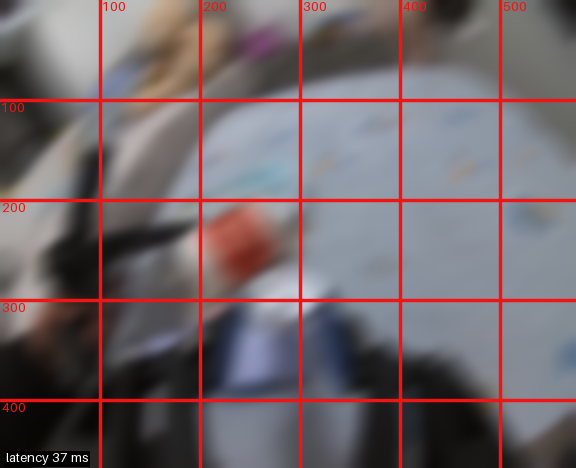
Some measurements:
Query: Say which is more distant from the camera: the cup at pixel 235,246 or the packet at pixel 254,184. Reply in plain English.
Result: Of the cup at pixel 235,246 and the packet at pixel 254,184, the one farther from the camera is the packet.
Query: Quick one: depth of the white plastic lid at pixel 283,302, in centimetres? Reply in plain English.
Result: The picture puts the white plastic lid at pixel 283,302 at a depth of 11.8 centimeters.
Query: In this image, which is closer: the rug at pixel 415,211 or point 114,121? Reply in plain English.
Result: Between point 114,121 and the rug at pixel 415,211, the nearer to the camera turns out to be the rug at pixel 415,211.
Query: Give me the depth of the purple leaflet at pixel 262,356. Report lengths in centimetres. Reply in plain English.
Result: The estimated depth of the purple leaflet at pixel 262,356 from the camera is 13.2 centimeters.
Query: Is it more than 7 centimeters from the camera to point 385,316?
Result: yep
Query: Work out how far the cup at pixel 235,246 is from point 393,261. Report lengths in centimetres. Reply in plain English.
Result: The distance of the cup at pixel 235,246 from point 393,261 is about 12.7 centimeters.
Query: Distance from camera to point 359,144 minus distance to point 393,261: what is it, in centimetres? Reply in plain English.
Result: The difference in camera distance, point 359,144 minus point 393,261, is 10.8 centimeters.
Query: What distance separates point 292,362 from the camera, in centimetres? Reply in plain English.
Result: From the viewpoint of this photo, point 292,362 is 12.7 centimeters away.
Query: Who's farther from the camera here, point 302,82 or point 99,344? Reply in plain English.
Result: Measured from the camera, the farther of point 302,82 and point 99,344 is point 302,82.
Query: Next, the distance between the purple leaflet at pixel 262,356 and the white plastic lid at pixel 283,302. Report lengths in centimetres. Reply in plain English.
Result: The straight-line distance between the purple leaflet at pixel 262,356 and the white plastic lid at pixel 283,302 is 4.6 centimeters.
